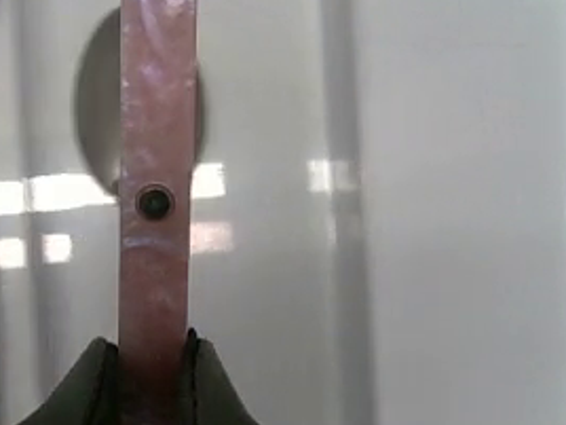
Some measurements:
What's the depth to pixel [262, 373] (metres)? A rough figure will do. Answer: 0.28 m
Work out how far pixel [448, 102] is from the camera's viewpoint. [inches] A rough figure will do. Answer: 12 in
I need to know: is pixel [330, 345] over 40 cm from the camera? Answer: no
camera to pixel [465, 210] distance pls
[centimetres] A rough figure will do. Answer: 30 cm
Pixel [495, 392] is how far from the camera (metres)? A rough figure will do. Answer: 0.30 m
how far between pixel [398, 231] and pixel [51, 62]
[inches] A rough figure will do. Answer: 5 in
